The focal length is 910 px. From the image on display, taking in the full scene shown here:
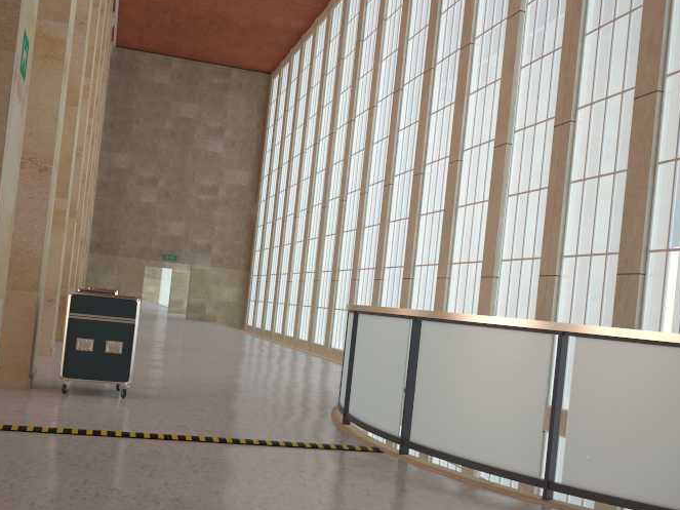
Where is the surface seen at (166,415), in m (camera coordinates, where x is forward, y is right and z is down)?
(12.41, -2.36, 2.19)

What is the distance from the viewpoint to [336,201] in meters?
41.4

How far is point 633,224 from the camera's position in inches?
686

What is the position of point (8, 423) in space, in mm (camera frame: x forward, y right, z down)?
(10401, -3765, 1918)

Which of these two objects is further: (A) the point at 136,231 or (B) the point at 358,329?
(A) the point at 136,231

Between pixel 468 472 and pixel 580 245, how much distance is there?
728cm

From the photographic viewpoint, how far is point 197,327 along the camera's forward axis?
4740cm

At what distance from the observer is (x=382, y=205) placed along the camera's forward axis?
111 ft

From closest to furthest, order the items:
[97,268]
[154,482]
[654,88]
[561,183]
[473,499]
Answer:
[154,482] < [473,499] < [654,88] < [561,183] < [97,268]

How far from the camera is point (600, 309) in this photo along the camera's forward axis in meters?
18.5

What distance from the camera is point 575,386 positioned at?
28.5 ft

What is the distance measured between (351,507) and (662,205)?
11322mm

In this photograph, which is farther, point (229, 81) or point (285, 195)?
point (229, 81)

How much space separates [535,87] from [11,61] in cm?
1702

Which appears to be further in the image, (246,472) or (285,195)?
(285,195)

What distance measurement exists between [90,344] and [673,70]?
38.0ft

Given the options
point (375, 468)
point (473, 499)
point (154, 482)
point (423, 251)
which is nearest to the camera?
point (154, 482)

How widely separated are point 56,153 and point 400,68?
2079 centimetres

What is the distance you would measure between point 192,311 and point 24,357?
4789 centimetres

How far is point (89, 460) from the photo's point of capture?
866cm

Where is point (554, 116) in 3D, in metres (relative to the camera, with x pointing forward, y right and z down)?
(21.46, 5.08, -3.27)

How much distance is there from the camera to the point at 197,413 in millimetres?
12946

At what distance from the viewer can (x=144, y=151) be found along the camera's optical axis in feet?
200
